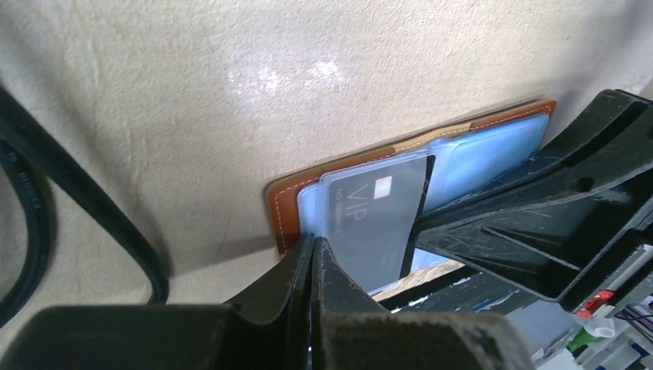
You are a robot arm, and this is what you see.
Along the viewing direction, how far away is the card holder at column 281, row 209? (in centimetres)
13.3 cm

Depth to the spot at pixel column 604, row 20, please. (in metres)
0.166 m

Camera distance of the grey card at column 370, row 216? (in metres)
0.158 m

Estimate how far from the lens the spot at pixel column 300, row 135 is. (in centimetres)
12.1 cm

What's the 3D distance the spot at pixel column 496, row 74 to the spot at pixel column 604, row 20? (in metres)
0.072 m

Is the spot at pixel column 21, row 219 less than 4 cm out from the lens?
no

